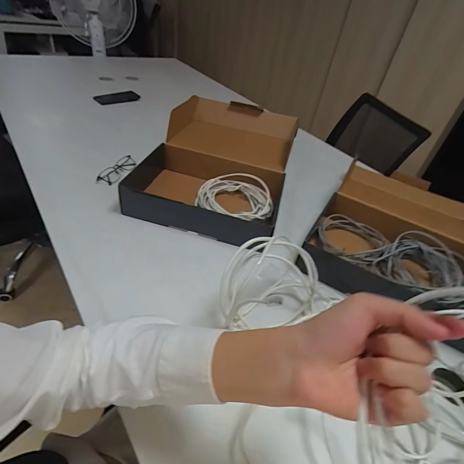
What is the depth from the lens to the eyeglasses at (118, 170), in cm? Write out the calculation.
Edge pixels: (96, 182), (131, 156)
Physical size parallel to the image plane ~ 11.7 cm
Size in the image = sqrt((131 - 96)**2 + (182 - 156)**2) = 44 px
Focal length ~ 300 px
Depth = focal length * physical size / size in the image = 300 * 11.7 / 44 = 79.8 cm
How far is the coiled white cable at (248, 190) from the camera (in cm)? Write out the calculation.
Edge pixels: (199, 188), (273, 208)
Physical size parallel to the image plane ~ 19.2 cm
Size in the image = sqrt((273 - 199)**2 + (208 - 188)**2) = 77 px
Depth = focal length * physical size / size in the image = 300 * 19.2 / 77 = 74.8 cm
